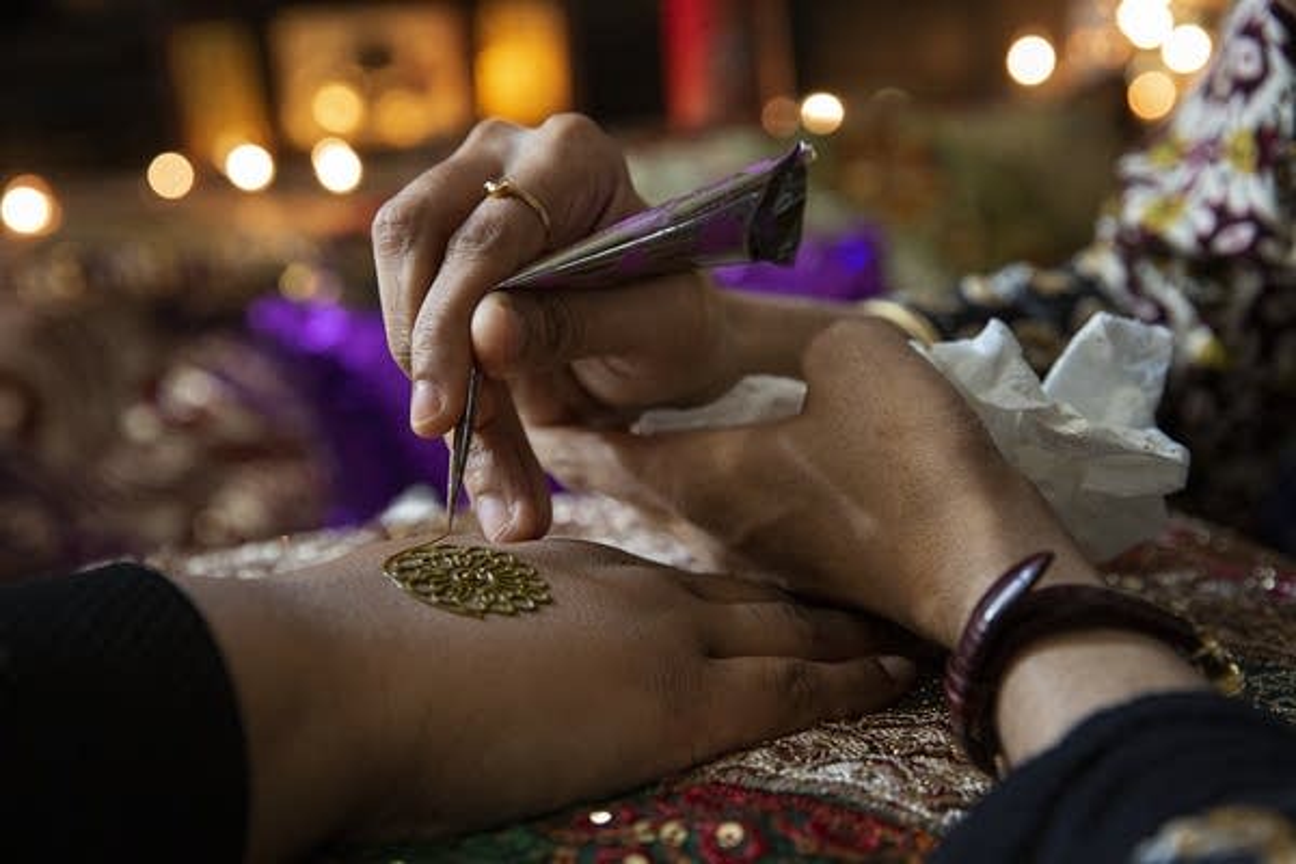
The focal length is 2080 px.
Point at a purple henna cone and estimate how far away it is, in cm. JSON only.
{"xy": [690, 230], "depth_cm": 56.3}
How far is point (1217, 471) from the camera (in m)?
0.873
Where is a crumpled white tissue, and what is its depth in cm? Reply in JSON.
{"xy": [1037, 422], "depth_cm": 59.4}
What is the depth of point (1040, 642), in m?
0.511
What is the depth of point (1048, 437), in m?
0.596
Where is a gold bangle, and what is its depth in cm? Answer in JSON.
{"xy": [901, 318], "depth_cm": 80.2}
